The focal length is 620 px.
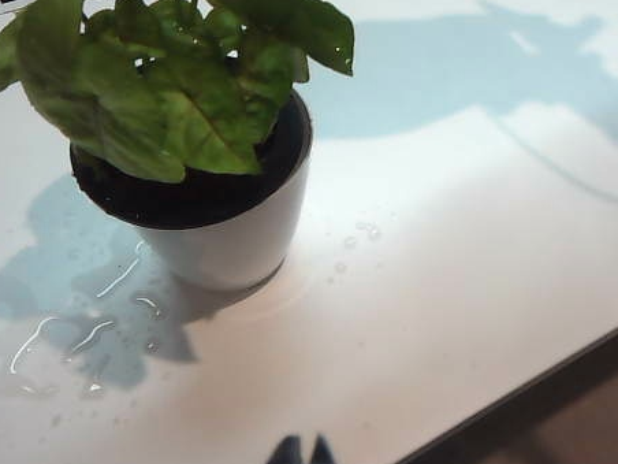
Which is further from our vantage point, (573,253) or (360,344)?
(573,253)

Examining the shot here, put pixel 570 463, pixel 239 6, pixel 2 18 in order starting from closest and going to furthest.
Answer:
pixel 239 6
pixel 570 463
pixel 2 18

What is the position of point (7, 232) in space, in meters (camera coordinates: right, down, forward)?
(-0.229, 0.000, 0.502)

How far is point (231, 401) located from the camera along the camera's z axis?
1.392 ft

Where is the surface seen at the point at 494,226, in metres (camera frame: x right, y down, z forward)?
(0.152, -0.004, 0.498)

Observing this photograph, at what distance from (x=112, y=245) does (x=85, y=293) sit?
4.3 centimetres

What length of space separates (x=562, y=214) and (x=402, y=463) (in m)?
0.245

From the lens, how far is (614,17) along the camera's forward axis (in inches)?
25.44

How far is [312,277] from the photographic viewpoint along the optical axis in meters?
0.475

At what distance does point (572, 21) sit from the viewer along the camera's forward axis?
64.3 centimetres

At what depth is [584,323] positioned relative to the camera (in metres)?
0.449

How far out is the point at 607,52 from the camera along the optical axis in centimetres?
61.4

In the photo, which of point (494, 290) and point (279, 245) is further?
point (494, 290)

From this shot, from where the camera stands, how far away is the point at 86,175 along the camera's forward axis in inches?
14.18

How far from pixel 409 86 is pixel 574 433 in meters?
0.383

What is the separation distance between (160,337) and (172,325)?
0.012 metres

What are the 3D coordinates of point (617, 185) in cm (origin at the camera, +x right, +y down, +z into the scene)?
(26.8, -4.0, 51.9)

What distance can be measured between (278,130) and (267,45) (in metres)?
0.089

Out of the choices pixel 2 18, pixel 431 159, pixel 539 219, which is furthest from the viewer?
pixel 2 18

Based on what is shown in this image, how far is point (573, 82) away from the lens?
0.590 m

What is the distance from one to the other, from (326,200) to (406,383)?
6.55 inches

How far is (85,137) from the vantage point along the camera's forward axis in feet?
0.849

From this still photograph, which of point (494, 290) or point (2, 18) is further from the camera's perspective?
point (2, 18)
